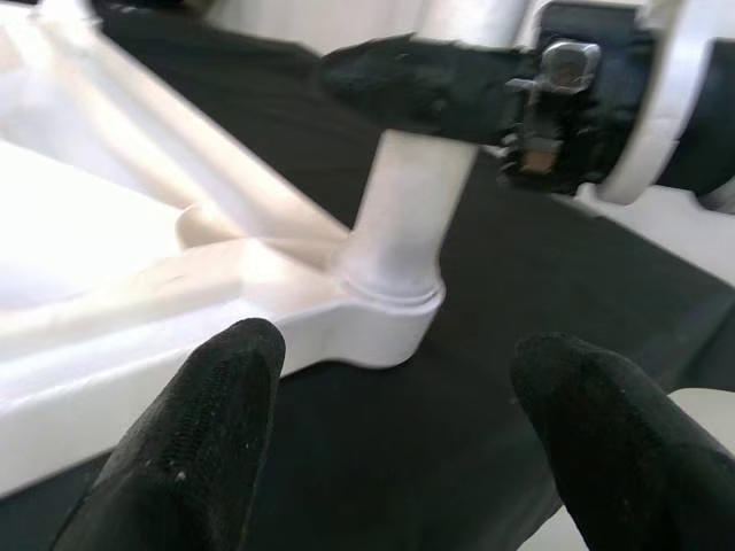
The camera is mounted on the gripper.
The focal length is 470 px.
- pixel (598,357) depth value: 3.2 in.
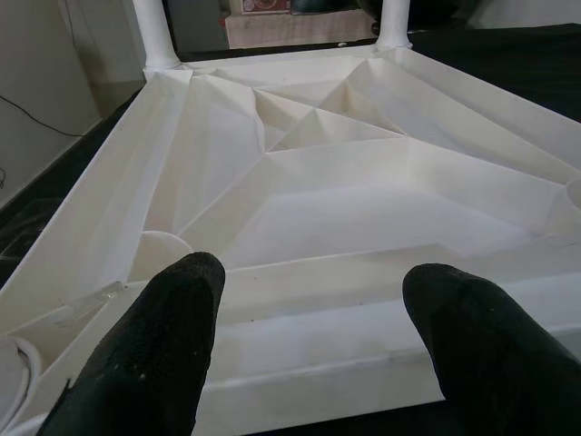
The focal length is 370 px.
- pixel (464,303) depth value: 3.0 in.
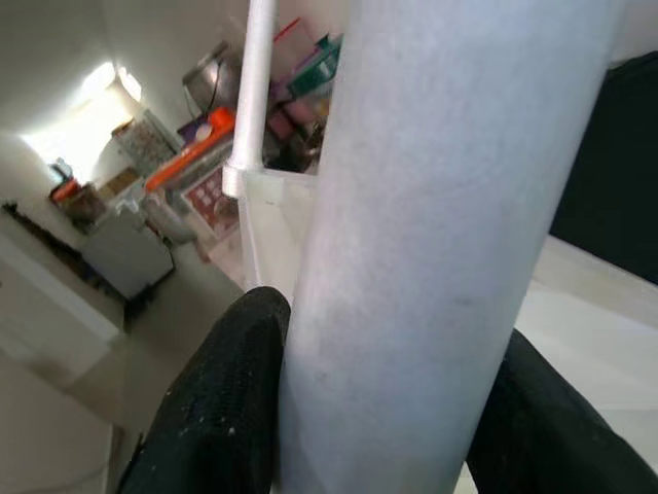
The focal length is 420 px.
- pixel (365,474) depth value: 2.7 in.
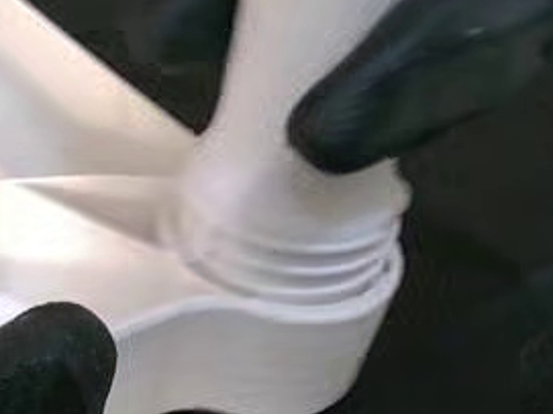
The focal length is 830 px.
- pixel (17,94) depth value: 9.3 in.
